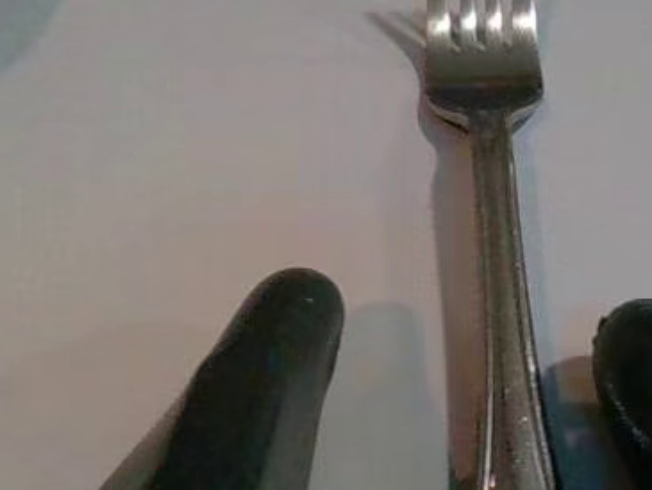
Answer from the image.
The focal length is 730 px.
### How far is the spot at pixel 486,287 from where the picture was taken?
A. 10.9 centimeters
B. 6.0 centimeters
A.

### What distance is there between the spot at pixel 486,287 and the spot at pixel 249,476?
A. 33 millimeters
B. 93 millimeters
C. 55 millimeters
C.

